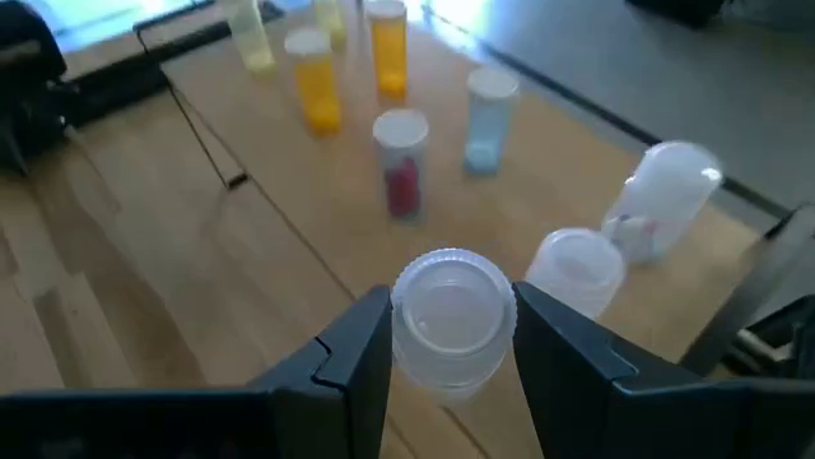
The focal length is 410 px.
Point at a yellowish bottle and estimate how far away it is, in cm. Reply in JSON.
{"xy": [307, 45], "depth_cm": 23.7}
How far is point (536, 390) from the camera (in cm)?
8.5
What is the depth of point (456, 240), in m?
0.231
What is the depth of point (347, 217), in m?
0.241
